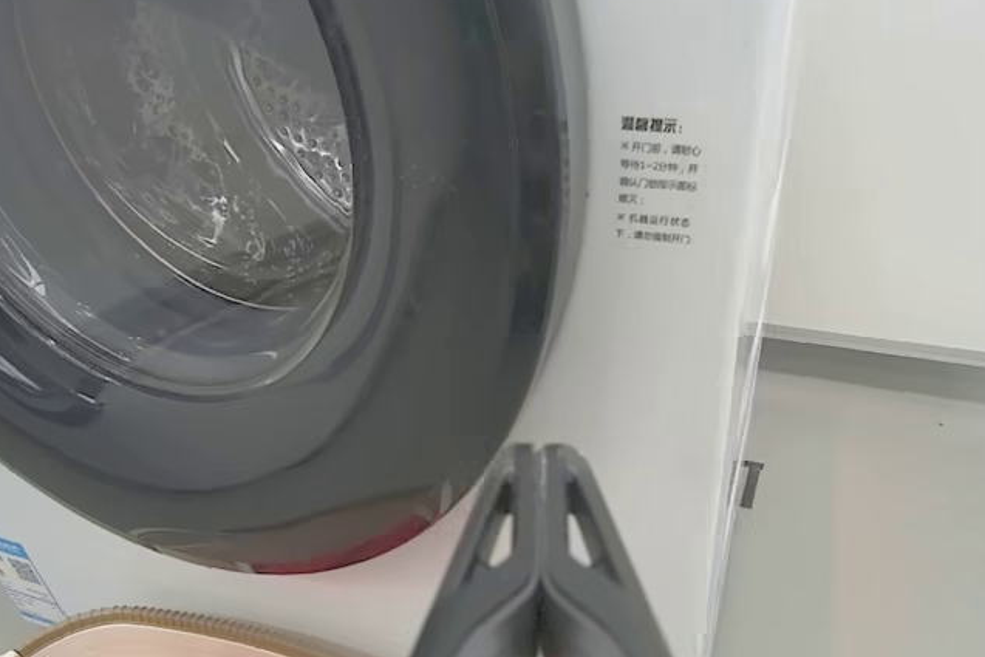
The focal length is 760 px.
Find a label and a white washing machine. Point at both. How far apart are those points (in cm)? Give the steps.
Label: pixel (656, 164), depth: about 25.9 cm
White washing machine: pixel (381, 180), depth: about 25.9 cm
Offset in the image plane: about 9.4 cm
Depth offset = 25.9 - 25.9 = 0.0 cm
Total distance = sqrt(offset in the image plane^2 + depth offset^2) = sqrt(9.4^2 + 0.0^2) = 9.4 cm
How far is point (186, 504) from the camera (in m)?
0.360
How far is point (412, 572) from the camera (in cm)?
42.8
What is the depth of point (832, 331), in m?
0.912
